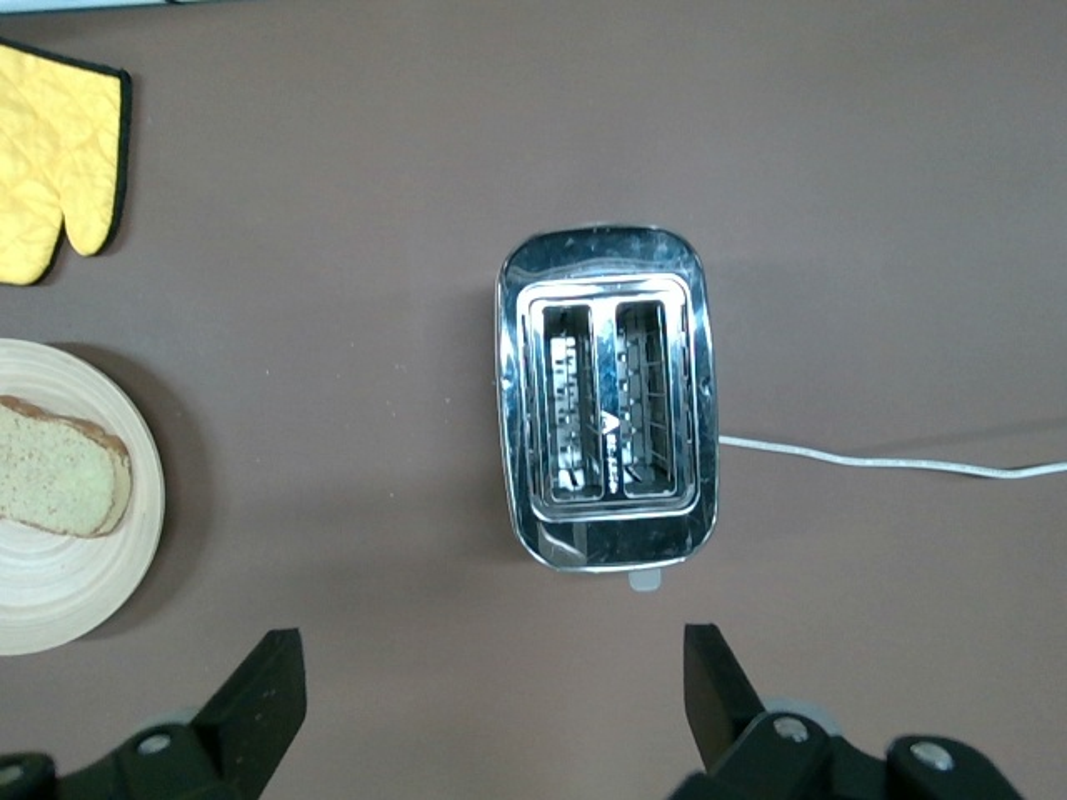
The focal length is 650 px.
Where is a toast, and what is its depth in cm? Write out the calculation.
Location: (64, 467)
Edges: (39, 529), (74, 418)
Size in pixels = √((74 − 39)² + (529 − 418)²) = 116 px
True size ≈ 11.6 cm
Distance from the camera = focal length × true size ÷ size in pixels = 650 × 11.6 ÷ 116 = 65.0 cm
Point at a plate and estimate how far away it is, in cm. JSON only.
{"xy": [64, 584], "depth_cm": 62.9}
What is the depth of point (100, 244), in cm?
62.3
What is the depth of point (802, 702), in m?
0.647
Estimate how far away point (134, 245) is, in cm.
63.6
